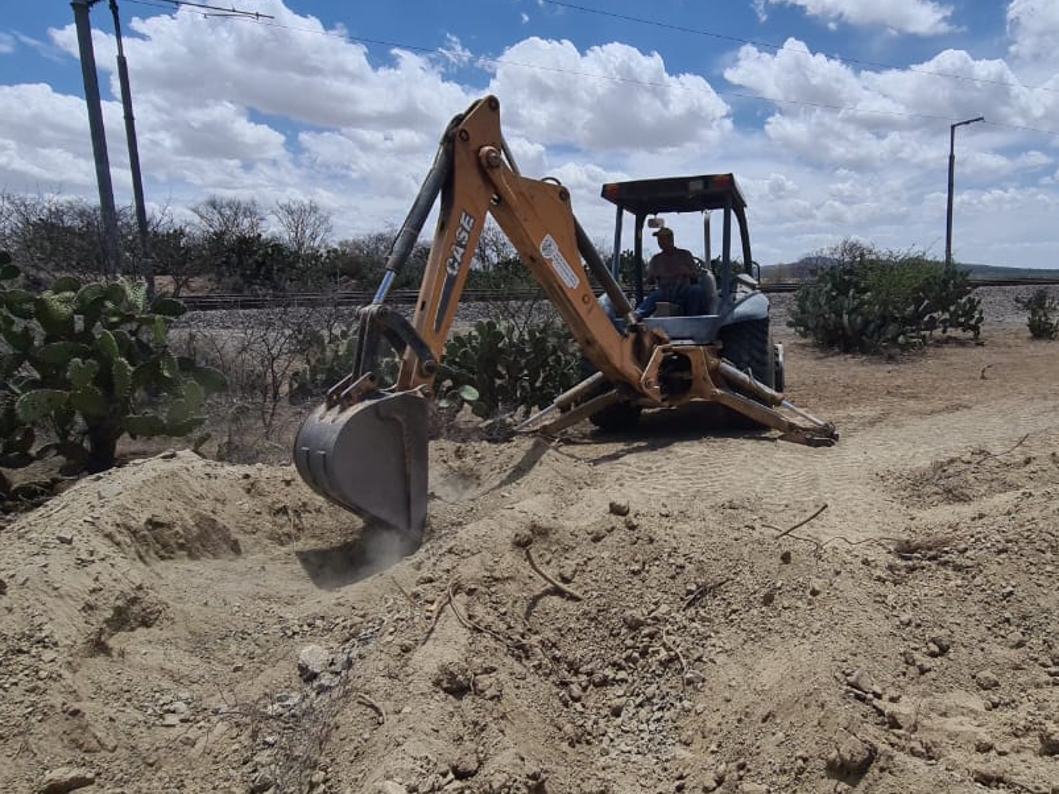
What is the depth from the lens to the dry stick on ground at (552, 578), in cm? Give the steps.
Opposite edges: (521, 549), (577, 601)
Real size across the view ≈ 32.5 cm
Size in pixels = √((577 − 521)² + (601 − 549)²) = 76 px
Focal length ≈ 850 px
Distance = focal length × real size / size in pixels = 850 × 32.5 / 76 = 363.5 cm
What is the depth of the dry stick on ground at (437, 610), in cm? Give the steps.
Opposite edges: (457, 583), (421, 642)
Real size across the view ≈ 26.9 cm
Size in pixels = √((457 − 421)² + (642 − 583)²) = 69 px
Distance = focal length × real size / size in pixels = 850 × 26.9 / 69 = 331.4 cm
